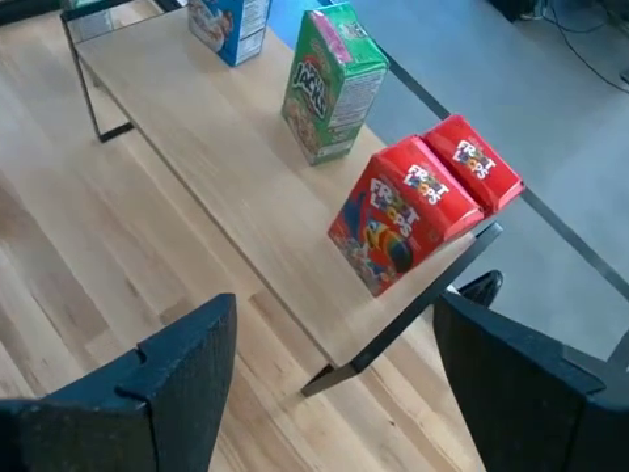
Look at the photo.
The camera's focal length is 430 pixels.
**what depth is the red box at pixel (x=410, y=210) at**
11.1 inches

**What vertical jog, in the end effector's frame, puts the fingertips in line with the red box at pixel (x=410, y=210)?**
Down: 1.1 inches

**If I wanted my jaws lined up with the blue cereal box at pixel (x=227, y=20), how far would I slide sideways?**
Left: 3.2 inches

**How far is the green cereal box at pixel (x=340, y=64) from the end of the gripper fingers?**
10.0 inches

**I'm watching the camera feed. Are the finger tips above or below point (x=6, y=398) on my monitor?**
Above

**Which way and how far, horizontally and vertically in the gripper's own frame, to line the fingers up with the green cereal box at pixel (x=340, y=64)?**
Right: 0.7 inches, then up: 2.6 inches

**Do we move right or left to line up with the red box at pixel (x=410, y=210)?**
Right

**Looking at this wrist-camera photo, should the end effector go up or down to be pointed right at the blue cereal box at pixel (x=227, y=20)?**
Up

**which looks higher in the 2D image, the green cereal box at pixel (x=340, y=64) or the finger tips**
The green cereal box at pixel (x=340, y=64)

